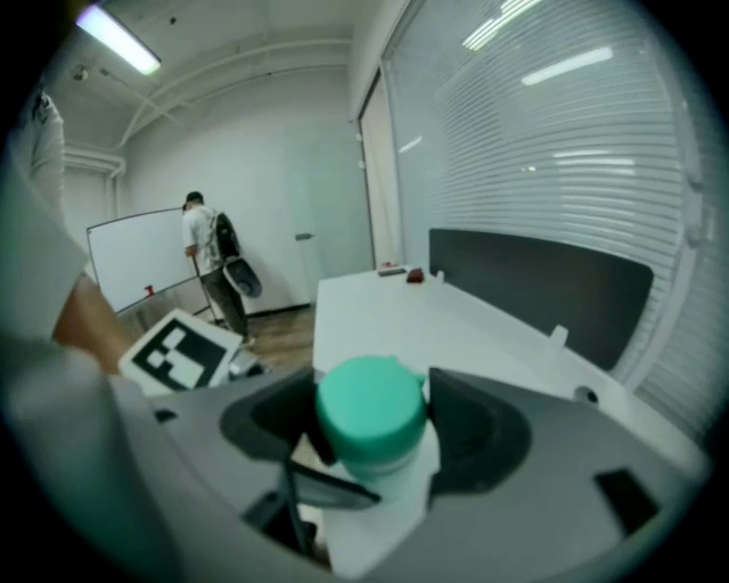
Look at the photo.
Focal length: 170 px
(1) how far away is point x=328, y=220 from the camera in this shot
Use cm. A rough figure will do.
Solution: 192 cm, roughly.
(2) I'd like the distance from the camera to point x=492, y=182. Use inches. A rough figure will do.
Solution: Around 17 in.
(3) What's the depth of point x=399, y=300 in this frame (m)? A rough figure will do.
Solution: It's roughly 0.67 m from the lens.
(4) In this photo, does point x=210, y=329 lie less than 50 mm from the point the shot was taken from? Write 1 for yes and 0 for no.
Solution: 0
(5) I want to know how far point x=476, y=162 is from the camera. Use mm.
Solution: Somewhere near 463 mm.
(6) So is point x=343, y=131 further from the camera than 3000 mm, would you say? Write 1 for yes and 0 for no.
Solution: 0
